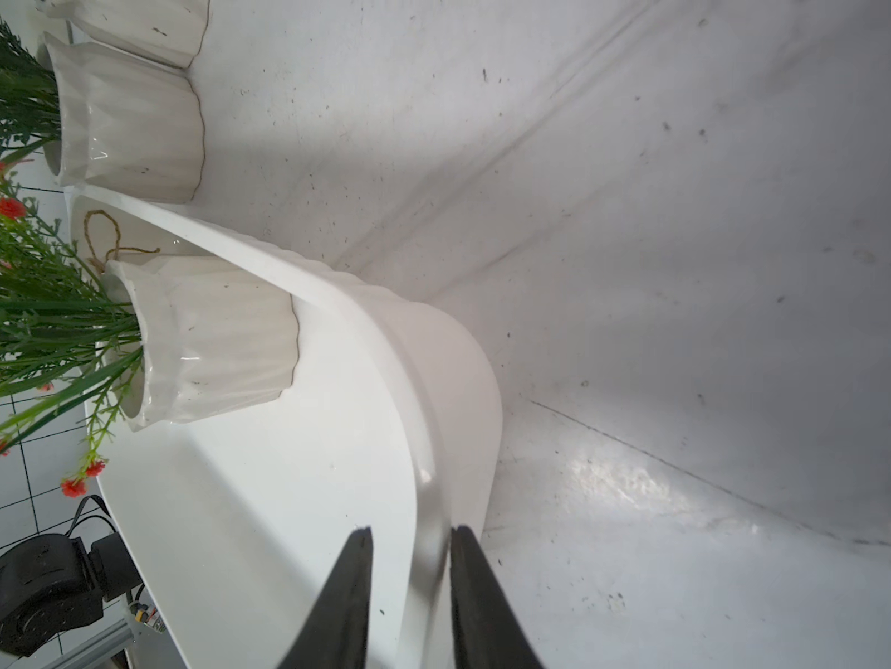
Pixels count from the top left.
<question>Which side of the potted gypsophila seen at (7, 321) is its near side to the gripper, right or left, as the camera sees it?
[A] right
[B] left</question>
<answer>A</answer>
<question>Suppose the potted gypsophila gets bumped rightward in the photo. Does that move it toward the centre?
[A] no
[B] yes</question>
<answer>B</answer>
